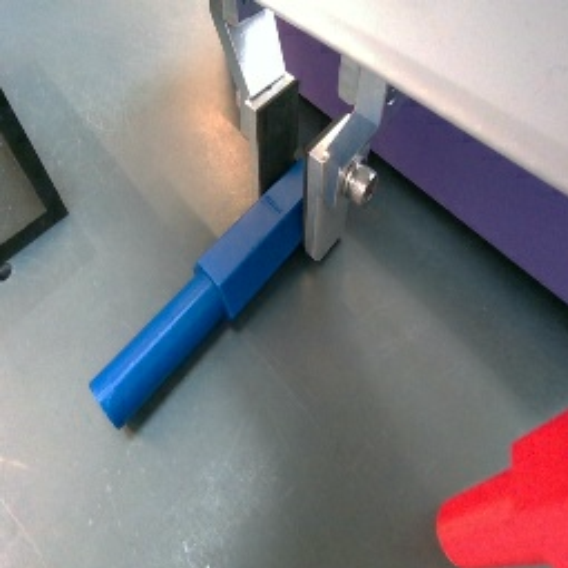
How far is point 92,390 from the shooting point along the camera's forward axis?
112 mm

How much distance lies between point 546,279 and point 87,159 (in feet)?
0.677

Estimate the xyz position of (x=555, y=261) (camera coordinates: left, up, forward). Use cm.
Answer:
(-10.1, 0.6, 12.9)

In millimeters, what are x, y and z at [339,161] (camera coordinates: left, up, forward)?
(-19, 31, 119)

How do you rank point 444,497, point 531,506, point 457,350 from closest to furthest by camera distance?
1. point 531,506
2. point 444,497
3. point 457,350

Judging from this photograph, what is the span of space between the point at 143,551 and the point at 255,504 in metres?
0.034

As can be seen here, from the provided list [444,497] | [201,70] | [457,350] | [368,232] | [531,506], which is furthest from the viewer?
[201,70]

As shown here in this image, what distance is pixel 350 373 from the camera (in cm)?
12.6

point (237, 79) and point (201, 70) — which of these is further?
point (201, 70)

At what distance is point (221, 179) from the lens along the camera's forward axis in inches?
6.49

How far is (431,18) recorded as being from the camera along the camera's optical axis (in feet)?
0.206

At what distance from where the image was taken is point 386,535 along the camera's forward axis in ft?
0.343

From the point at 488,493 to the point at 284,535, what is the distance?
5.7 centimetres

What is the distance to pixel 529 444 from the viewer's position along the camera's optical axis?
66 millimetres

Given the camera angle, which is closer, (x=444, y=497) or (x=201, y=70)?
(x=444, y=497)

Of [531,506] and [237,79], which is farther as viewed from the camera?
[237,79]

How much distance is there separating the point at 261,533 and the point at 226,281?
63 mm

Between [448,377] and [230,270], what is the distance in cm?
8.5

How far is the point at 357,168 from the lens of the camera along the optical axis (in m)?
0.122

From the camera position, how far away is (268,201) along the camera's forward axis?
0.466 ft

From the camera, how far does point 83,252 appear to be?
146 millimetres

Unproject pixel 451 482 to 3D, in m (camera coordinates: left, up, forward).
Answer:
(-0.054, -0.048, 0.111)
